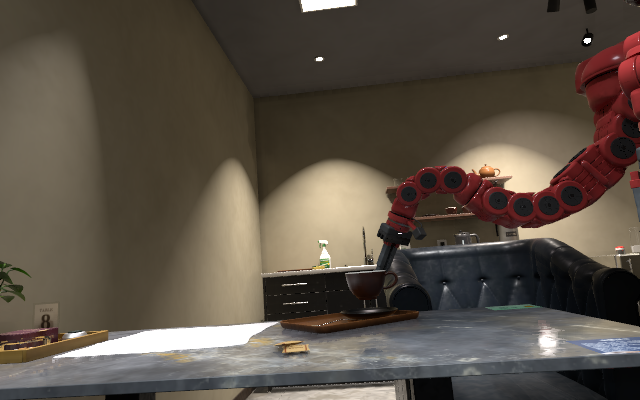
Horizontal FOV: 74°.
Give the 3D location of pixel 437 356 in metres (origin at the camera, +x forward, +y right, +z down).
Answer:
(0.634, 0.176, 0.235)

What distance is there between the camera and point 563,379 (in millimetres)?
1542

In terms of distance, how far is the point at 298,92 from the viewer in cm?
428.9

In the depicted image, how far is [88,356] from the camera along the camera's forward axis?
2.914ft

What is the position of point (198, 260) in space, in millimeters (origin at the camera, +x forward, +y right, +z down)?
(2495, -718, 357)

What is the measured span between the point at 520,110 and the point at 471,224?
121.0 cm

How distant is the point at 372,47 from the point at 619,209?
104.68 inches

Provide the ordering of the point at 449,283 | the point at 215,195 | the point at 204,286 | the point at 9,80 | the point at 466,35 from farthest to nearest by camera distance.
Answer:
1. the point at 466,35
2. the point at 215,195
3. the point at 204,286
4. the point at 449,283
5. the point at 9,80

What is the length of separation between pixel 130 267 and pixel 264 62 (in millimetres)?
2408

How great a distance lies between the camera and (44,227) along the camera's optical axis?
4.250 feet

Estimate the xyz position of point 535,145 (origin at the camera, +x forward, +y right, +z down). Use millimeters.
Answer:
(3984, 2032, -514)

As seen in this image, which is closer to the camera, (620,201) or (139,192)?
(139,192)

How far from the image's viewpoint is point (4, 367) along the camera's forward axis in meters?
0.829

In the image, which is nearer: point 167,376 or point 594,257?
point 167,376

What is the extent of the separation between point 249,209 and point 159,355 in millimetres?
2976

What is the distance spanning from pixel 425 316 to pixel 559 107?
3697 millimetres

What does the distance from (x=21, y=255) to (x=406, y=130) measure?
3.488 m

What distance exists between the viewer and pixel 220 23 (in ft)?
9.986

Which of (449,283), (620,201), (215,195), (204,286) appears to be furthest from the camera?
(620,201)

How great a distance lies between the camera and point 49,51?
1.388m

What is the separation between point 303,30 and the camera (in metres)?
3.209

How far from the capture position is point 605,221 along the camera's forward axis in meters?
3.811

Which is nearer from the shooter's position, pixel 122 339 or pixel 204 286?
pixel 122 339
